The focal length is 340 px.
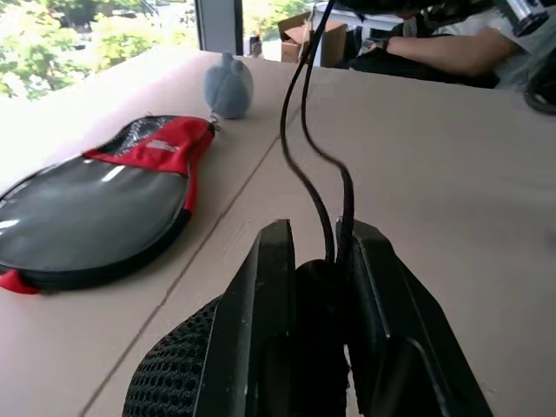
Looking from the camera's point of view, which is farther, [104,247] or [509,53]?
[509,53]

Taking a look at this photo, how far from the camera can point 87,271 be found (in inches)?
9.14

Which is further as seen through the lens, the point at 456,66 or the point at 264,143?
the point at 456,66

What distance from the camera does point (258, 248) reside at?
78 millimetres

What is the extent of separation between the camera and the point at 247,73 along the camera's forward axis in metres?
0.424

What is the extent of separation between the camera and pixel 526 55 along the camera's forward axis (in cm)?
81.2

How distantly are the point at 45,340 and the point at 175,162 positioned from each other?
187mm

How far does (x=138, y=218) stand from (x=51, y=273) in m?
0.073

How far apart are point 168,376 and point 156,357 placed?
0.035ft

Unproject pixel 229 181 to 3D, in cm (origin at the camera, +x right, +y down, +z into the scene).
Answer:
(-5.1, -2.8, 34.9)

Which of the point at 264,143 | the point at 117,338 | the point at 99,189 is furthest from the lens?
the point at 264,143

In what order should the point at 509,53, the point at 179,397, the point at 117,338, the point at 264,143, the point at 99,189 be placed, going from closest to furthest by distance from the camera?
the point at 179,397
the point at 117,338
the point at 99,189
the point at 264,143
the point at 509,53

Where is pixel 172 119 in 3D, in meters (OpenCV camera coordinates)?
(-0.123, -0.103, 0.391)

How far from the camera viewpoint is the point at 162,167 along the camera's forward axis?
0.331 meters

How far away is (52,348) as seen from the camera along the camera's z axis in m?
0.201

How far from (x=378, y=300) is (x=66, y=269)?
9.21 inches

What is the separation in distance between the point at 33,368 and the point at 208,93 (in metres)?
0.341

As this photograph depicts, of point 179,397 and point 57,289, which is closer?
point 179,397

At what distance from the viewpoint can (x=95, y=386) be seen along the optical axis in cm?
18.7

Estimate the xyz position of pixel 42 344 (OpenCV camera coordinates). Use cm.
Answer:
(-14.4, 8.2, 20.2)

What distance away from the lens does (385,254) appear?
74 millimetres

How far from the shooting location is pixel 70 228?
26.1cm

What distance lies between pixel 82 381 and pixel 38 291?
0.270 feet
